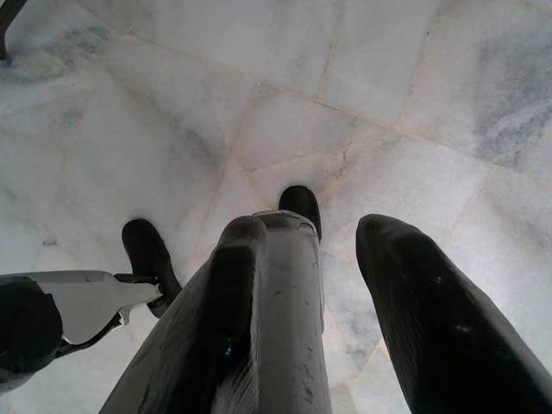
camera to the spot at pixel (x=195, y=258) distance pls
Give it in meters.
0.653
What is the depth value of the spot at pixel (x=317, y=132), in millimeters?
611
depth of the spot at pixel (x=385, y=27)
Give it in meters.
0.588
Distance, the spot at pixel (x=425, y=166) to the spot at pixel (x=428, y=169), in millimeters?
7
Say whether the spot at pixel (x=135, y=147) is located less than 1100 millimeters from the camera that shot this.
yes
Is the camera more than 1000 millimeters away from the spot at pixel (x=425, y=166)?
no
